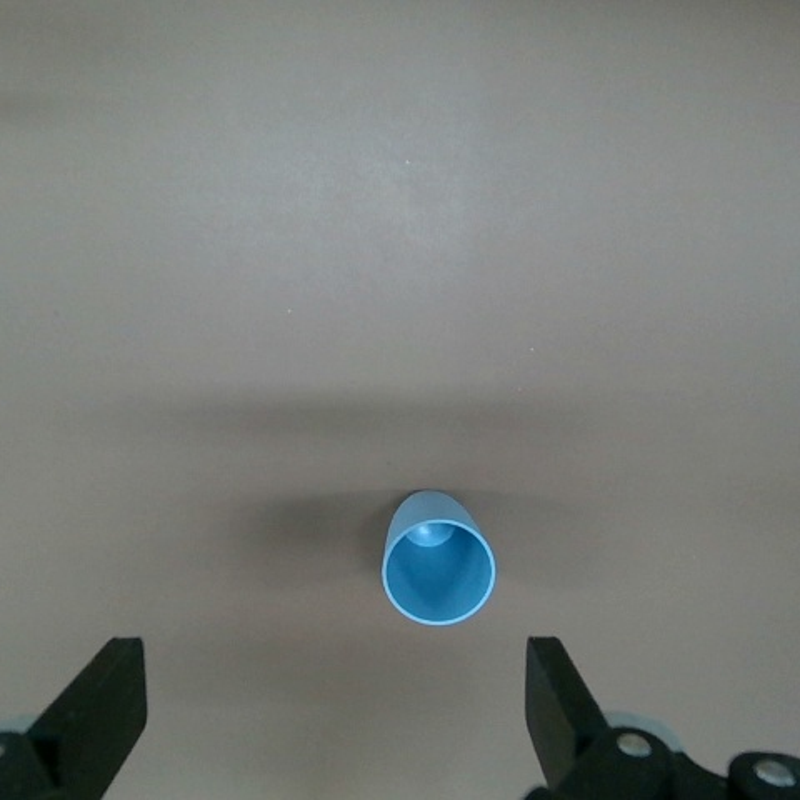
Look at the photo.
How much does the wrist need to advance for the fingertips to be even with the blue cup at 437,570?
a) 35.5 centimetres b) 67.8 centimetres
a) 35.5 centimetres

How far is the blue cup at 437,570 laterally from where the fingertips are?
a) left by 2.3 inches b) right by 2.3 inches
b) right by 2.3 inches

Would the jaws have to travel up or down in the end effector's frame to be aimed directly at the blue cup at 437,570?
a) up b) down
b) down

